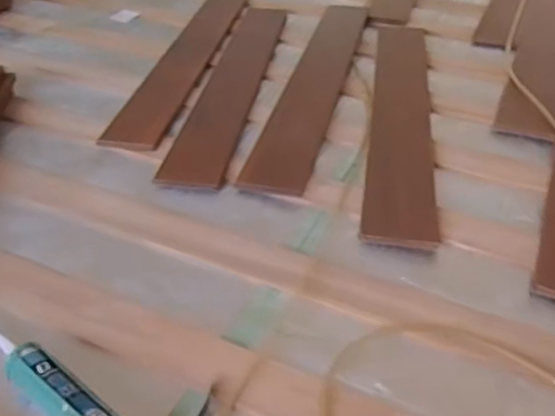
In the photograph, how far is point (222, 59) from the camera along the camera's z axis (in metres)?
1.500

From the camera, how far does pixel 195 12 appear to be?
179.1 centimetres

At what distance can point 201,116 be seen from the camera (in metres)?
1.260

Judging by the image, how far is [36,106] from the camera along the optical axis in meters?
1.347

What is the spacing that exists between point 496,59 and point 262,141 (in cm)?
67.9

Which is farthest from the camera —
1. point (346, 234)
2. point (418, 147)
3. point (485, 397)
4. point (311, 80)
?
point (311, 80)

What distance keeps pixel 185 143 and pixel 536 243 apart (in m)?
0.665

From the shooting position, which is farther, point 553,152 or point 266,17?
point 266,17

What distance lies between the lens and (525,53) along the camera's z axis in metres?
1.520

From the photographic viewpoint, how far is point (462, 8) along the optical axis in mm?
1771

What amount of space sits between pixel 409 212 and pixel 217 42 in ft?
2.695

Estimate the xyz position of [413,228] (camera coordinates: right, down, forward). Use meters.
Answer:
(0.225, 0.033, 0.987)

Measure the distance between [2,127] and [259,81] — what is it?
1.937 ft

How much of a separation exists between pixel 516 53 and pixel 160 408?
1.244 m

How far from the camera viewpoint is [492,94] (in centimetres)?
134.8

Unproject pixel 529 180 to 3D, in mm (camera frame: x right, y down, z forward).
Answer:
(464, -51, 1098)

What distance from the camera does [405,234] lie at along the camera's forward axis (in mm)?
981

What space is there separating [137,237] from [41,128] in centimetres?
40.8

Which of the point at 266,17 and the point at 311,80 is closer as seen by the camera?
the point at 311,80

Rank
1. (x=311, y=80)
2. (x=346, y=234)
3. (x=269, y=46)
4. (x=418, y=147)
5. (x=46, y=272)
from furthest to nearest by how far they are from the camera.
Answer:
(x=269, y=46) > (x=311, y=80) > (x=418, y=147) > (x=346, y=234) > (x=46, y=272)

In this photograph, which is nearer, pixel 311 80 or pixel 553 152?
pixel 553 152

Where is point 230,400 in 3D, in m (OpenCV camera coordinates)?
(-0.059, 0.240, 0.747)

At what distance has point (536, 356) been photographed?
0.810 meters
